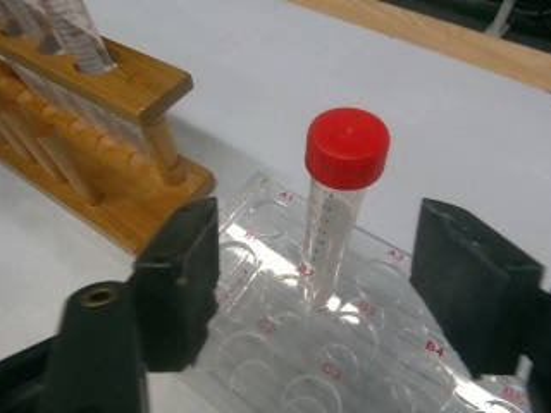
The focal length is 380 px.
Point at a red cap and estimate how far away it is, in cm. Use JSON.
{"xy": [348, 140], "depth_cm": 9.2}
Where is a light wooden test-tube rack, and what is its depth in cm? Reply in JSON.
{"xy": [121, 188], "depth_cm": 22.6}
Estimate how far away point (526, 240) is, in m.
0.220
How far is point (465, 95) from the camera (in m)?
0.298
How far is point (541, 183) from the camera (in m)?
0.246
